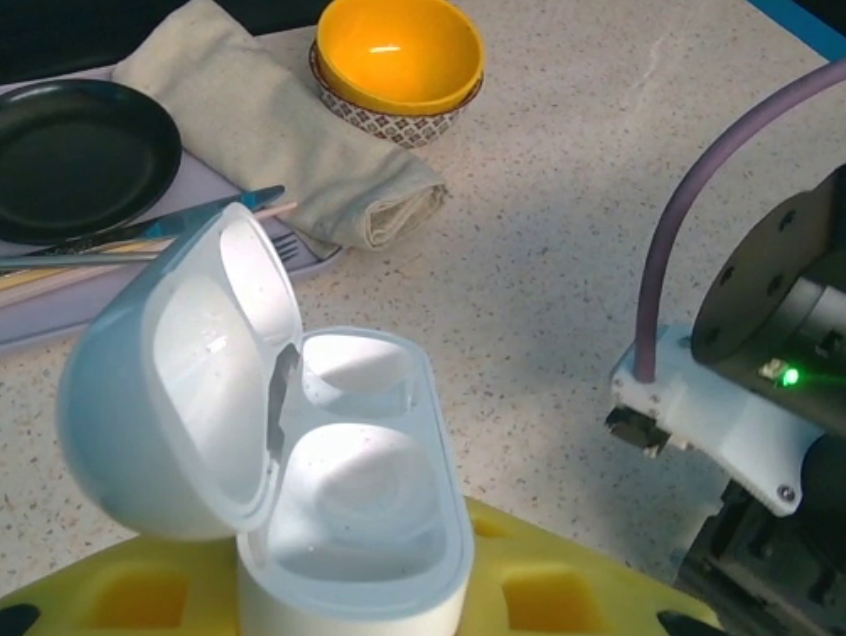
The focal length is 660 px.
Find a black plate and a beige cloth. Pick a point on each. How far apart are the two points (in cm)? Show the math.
Black plate: at (59, 161), depth ≈ 43.0 cm
Beige cloth: at (258, 127), depth ≈ 44.6 cm
Gap across the image ≈ 13.2 cm
Depth gap = 44.6 − 43.0 = 1.6 cm
Distance = √(gap across the image² + depth gap²) = √(13.2² + 1.6²) = 13.3 cm
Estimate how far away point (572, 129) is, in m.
0.515
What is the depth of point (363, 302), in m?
0.402
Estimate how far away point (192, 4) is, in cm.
48.3
